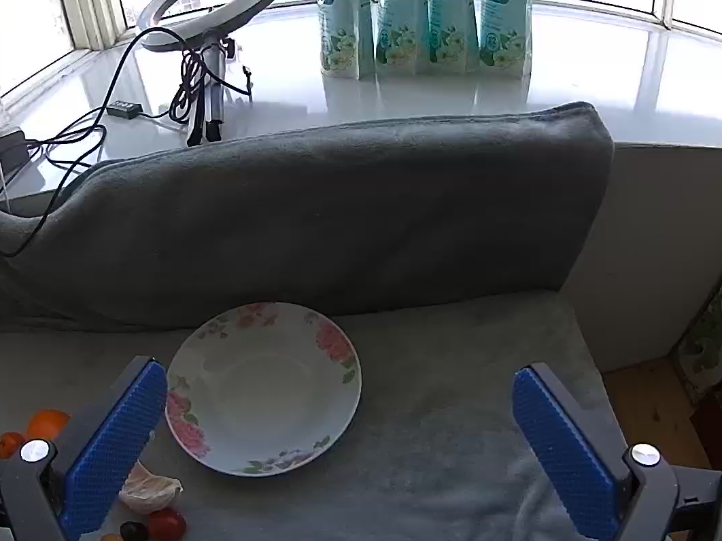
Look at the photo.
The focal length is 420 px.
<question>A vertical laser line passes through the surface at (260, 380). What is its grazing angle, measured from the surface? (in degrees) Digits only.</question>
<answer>86</answer>
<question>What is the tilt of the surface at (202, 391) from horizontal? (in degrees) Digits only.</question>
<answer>28</answer>
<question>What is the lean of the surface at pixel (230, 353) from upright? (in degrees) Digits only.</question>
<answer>64</answer>
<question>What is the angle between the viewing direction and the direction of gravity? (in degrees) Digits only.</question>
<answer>45</answer>
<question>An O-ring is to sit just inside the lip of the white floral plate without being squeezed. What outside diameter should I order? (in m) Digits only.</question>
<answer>0.16</answer>
